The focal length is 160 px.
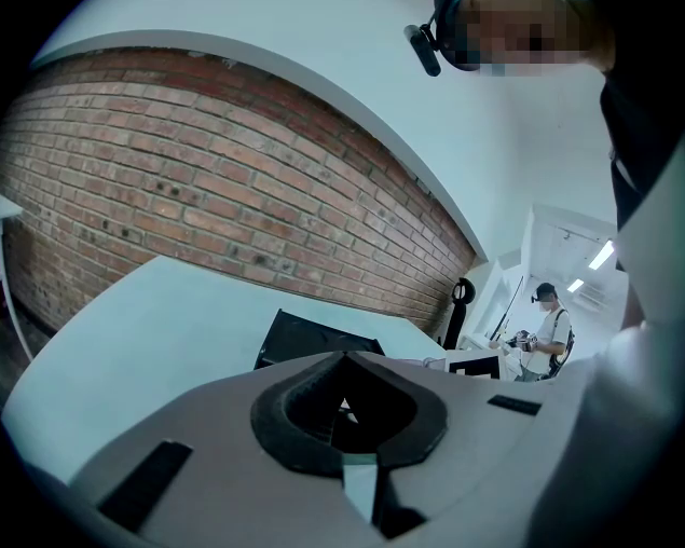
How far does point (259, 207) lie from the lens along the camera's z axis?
460 millimetres

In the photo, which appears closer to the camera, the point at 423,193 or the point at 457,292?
the point at 423,193

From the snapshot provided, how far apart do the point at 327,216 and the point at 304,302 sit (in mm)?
320

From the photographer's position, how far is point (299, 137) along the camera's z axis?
0.42 m

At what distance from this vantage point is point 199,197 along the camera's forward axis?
0.37 m

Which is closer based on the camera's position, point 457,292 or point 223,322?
point 223,322

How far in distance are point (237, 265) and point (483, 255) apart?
5.132ft

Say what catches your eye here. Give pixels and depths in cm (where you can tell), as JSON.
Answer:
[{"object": "person", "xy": [546, 330]}, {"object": "black box", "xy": [310, 338], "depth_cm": 29.2}]

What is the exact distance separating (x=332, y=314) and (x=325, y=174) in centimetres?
49.7

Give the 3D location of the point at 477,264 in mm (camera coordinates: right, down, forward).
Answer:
(1153, -76, 1159)

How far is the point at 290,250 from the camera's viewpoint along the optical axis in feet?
1.82

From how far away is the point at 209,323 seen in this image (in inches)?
10.97

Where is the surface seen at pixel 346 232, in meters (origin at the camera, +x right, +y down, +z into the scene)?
(0.017, -0.162, 0.621)

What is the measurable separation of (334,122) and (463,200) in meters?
0.69

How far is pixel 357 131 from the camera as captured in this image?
1.582 ft

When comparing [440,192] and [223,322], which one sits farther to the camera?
[440,192]

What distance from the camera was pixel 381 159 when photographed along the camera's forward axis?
22.15 inches

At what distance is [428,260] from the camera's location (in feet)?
2.98
